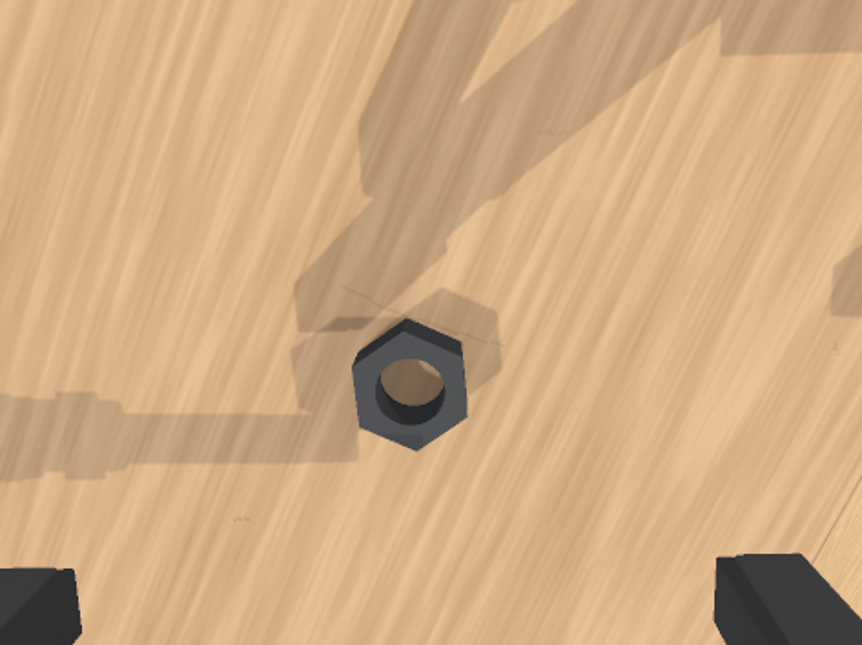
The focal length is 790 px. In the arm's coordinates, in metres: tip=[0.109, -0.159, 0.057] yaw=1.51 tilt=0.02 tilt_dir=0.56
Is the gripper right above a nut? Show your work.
Nut: pixel (400, 414)
Where the gripper would land: (415, 441)
Gap right in the picture ≈ -0.001 m
Gap up in the picture ≈ 0.008 m
Picture right, in the arm's axes = (cos(yaw), sin(yaw)) = (cos(1.51), sin(1.51)) = (0.061, 0.998)
Picture up, in the arm's axes = (-sin(yaw), cos(yaw)) = (-0.998, 0.061)
Move = gap right * picture right + gap up * picture up = -0.001 * (0.061, 0.998) + 0.008 * (-0.998, 0.061) = (-0.008, -0.001) m
New position = tip + move = (0.109, -0.159) + (-0.008, -0.001) = (0.101, -0.160) m
Length of the move = sqrt((-0.008)^2 + (-0.001)^2) = 0.008 m
Lined up (within 0.02 m)? 0.008 < 0.02, so yes
